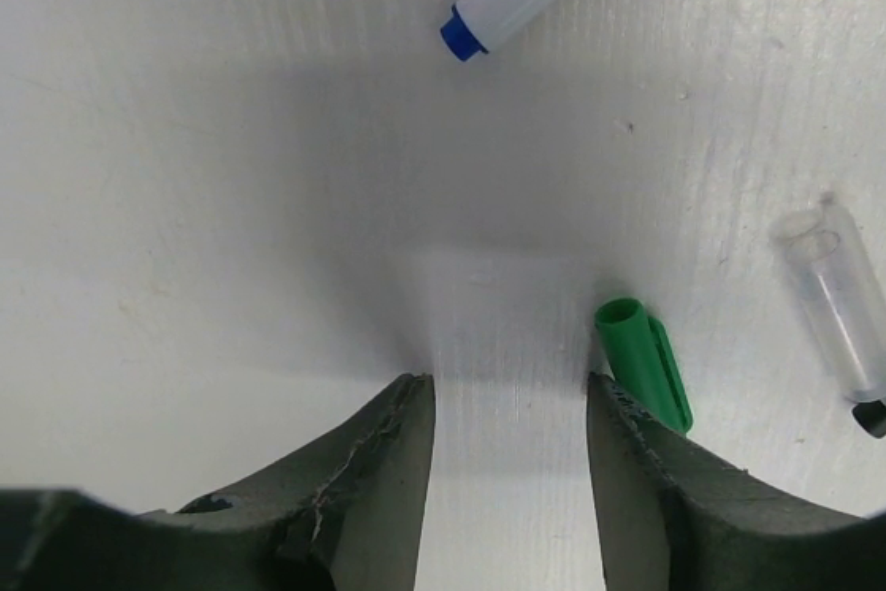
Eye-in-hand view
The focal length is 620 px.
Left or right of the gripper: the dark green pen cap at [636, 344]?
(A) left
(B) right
B

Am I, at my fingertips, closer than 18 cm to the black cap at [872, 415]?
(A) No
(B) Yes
B

